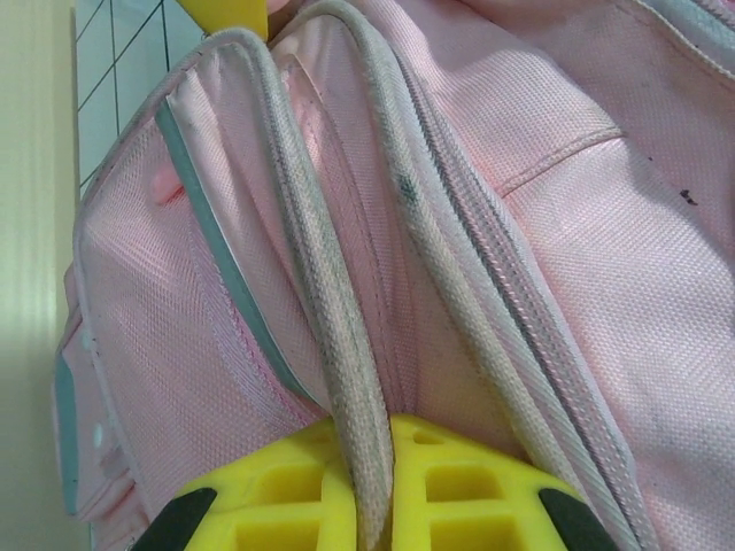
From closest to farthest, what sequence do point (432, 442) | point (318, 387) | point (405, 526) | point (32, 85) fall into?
1. point (405, 526)
2. point (432, 442)
3. point (318, 387)
4. point (32, 85)

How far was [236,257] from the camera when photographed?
114mm

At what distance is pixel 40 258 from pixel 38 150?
0.134 meters

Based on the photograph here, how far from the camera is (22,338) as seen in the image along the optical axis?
45.3 centimetres

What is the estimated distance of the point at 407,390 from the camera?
0.094 m

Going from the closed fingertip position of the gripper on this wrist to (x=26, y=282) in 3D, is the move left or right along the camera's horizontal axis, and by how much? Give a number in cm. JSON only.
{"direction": "left", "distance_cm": 35.6}

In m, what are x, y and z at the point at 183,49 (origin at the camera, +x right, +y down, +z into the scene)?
(-0.155, -0.194, 0.383)

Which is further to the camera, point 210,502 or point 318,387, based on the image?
point 318,387

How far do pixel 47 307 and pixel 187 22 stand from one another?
32.4cm

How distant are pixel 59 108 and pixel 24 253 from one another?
197mm

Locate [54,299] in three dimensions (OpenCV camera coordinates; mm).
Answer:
(-334, 23, 484)

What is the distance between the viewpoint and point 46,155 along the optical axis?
1.720 ft

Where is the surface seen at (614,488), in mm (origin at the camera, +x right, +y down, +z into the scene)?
(42, 36, 76)

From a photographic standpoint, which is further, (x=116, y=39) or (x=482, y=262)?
(x=116, y=39)

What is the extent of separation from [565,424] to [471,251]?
0.035 meters

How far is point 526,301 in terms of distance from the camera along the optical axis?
8.5 centimetres

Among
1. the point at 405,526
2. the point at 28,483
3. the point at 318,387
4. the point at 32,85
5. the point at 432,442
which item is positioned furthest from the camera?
the point at 32,85

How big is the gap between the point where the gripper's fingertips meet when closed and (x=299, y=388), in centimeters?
2.2

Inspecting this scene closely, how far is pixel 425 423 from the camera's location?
88mm

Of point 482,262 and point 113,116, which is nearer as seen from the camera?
point 482,262

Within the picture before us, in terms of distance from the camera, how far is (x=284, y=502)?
0.072 meters

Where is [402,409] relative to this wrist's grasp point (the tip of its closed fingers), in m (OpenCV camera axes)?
(0.006, -0.007, 0.000)

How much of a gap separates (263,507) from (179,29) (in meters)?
0.439

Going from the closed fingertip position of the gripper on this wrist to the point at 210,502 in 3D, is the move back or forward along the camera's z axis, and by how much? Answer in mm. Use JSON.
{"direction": "back", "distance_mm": 32}

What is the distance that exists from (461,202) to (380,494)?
0.055 m

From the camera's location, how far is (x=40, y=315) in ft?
1.540

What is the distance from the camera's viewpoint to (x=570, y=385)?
8.0 cm
